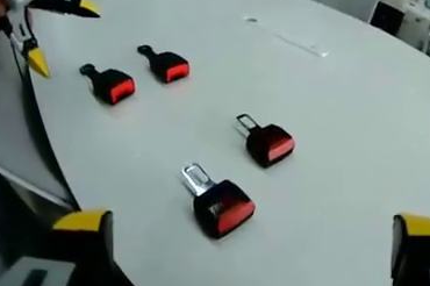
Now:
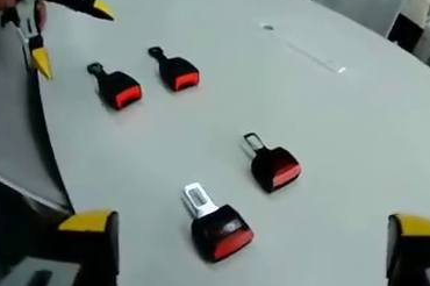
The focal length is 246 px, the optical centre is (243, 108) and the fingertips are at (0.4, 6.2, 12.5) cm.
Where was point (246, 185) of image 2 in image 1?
[243, 161]
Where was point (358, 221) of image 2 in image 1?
[356, 195]
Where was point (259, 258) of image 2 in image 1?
[262, 231]
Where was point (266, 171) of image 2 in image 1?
[261, 147]
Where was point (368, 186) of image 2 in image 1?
[362, 161]
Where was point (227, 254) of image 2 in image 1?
[230, 228]
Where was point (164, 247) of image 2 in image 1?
[167, 227]
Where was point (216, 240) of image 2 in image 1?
[219, 216]
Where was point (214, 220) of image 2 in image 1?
[215, 196]
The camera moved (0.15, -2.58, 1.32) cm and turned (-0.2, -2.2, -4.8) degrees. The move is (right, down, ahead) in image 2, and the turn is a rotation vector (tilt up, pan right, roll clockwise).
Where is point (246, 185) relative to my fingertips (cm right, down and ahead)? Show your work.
In image 1: (243, 161)
Lens distortion: small
Without the rotation = (243, 161) rotated by (0.2, 2.2, 4.8) degrees = (248, 160)
Shift in y = 160 - 185 = -25 px
Pixels from centre = 160 - 108 = 52 px
Depth = (focal length * move down - pixels from centre * move ahead) / shift = (246 * (-2.58) - 52 * 1.32) / (-25) = (-634.68 - 68.64) / (-25) = -703.32 / (-25) = 28.1 cm
Right of the camera ~ 0.5 cm
Down from the camera ~ 9.1 cm
Offset = (right, down, depth) - fingertips = (0.5, 9.1, 28.1) - (0.4, 6.2, 12.5) = (0.1, 2.9, 15.6) cm
Between the fingers? no
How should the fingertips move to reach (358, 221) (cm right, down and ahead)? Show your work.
In image 1: (356, 195)
Lens distortion: too large to triangulate
Depth ~ 26.8 cm
Right of the camera ~ 14.9 cm
Down from the camera ~ 14.6 cm
Offset = (right, down, depth) - fingertips = (14.9, 14.6, 26.8) - (0.4, 6.2, 12.5) = (14.5, 8.4, 14.3) cm
Between the fingers? no
